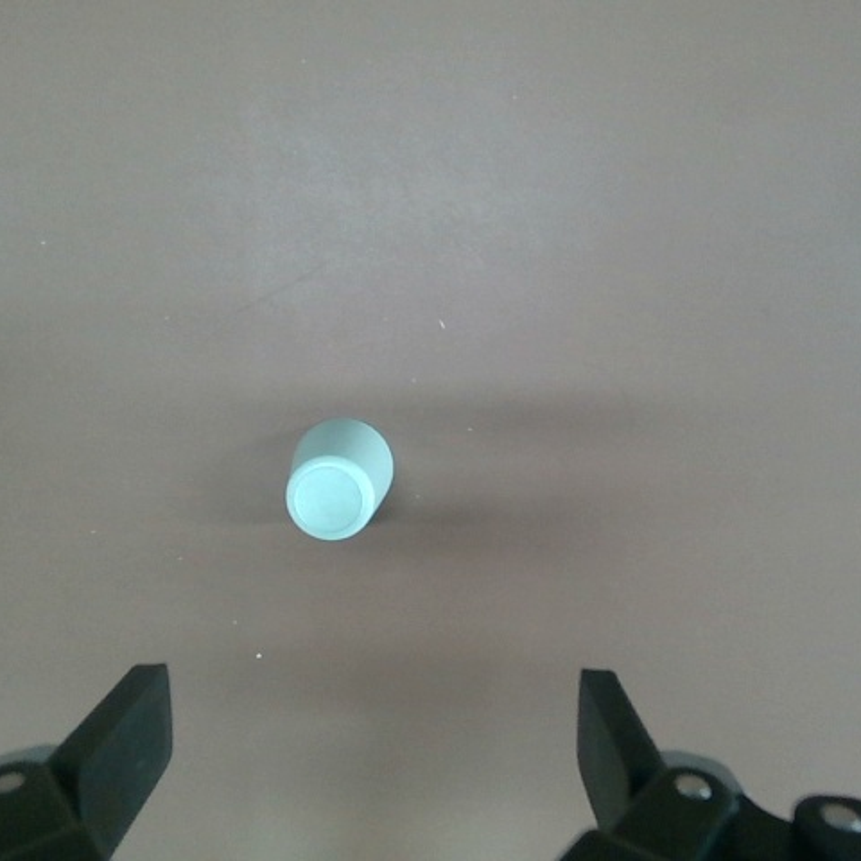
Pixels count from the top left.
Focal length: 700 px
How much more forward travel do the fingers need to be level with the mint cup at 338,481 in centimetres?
Approximately 27.5 cm.
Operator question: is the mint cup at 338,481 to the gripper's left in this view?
Yes.
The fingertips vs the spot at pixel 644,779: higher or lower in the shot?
Higher.
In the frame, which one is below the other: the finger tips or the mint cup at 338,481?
The finger tips.
